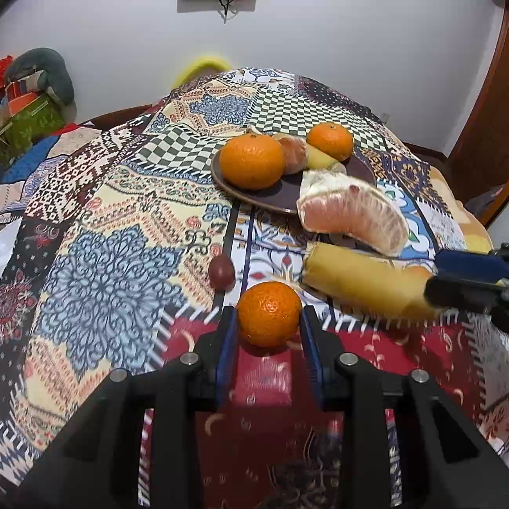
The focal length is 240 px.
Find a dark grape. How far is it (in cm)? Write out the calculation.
Location: (222, 271)
Opposite edges: (216, 255), (226, 290)
Span in the image = sqrt((226 - 216)^2 + (290 - 255)^2) = 36 px
Actual span: about 2.6 cm
Depth = focal length * actual span / span in the image = 240 * 2.6 / 36 = 17.3 cm
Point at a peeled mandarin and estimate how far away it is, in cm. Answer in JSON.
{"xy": [293, 155], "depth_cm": 23.4}
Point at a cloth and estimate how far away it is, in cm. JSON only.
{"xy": [105, 274], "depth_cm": 15.0}
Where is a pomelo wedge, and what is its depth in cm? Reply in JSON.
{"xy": [352, 213], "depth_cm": 18.9}
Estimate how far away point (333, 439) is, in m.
0.101
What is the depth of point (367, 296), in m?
0.148
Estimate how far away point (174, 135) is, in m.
0.288
